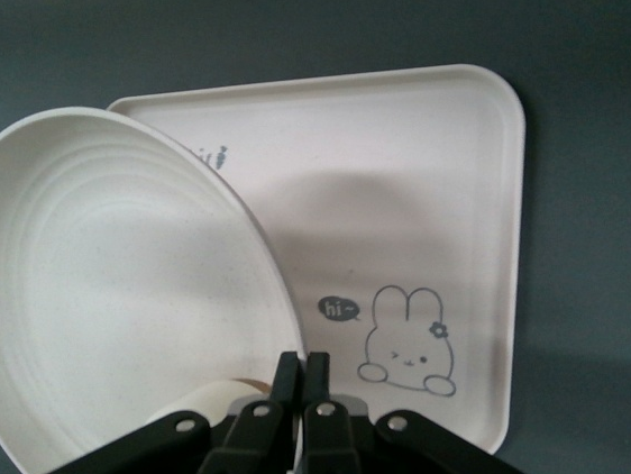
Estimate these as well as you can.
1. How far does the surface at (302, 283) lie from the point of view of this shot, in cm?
28.3
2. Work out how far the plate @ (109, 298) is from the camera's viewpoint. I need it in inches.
8.6
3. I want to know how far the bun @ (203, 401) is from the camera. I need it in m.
0.188
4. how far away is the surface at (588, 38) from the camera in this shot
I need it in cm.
20.7
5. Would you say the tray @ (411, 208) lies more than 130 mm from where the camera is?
yes
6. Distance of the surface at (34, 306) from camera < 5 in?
no
